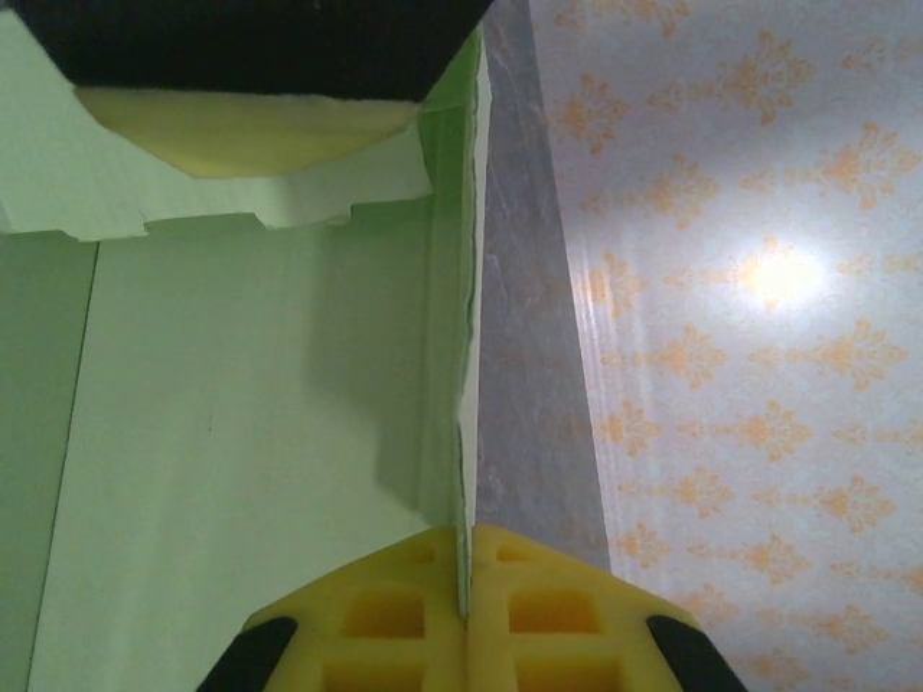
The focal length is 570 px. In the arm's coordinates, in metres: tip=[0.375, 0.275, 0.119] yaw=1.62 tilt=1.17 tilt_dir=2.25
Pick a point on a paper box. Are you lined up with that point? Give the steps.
Paper box: pixel (247, 434)
Going straight down, the gripper lands at: (111, 503)
Offset right in the image ≈ 0.020 m
Offset up in the image ≈ 0.017 m
Image right, in the arm's axes = (cos(yaw), sin(yaw)) = (cos(1.62), sin(1.62)) = (-0.049, 0.999)
Image up, in the arm's axes = (-sin(yaw), cos(yaw)) = (-0.999, -0.049)
Move = offset right × image right + offset up × image up = 0.020 × (-0.049, 0.999) + 0.017 × (-0.999, -0.049) = (-0.018, 0.019) m
Target = tip + move = (0.375, 0.275) + (-0.018, 0.019) = (0.357, 0.294) m
Distance to move = √((-0.018)² + 0.019²) = 0.026 m
Lined up (within 0.02 m)? 0.026 ≥ 0.02, so no
